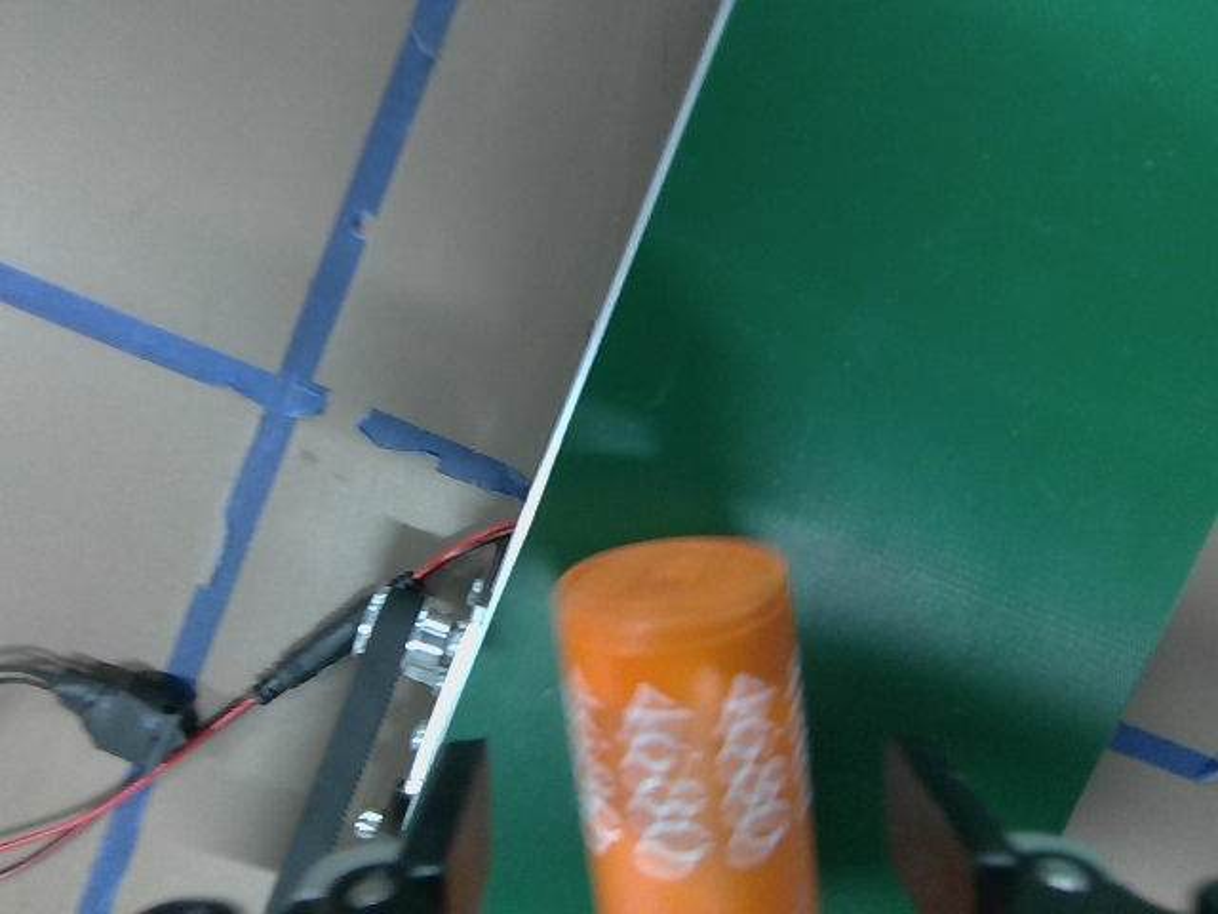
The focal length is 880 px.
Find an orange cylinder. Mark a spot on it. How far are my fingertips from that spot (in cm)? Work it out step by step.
Where the fingertips would meet: pixel (682, 777), depth: about 16.0 cm
Orange cylinder: pixel (687, 724), depth: about 16.0 cm
Ahead = object depth - fingertip depth = 16.0 - 16.0 = 0.0 cm
Right of the fingertips: about 0.1 cm
Down from the fingertips: about -1.0 cm
Distance = sqrt(ahead^2 + right^2 + down^2) = sqrt(0.0^2 + 0.1^2 + (-1.0)^2) = 1.0 cm
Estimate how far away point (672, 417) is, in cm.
20.3
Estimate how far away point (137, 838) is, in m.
0.293
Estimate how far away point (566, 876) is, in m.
0.215
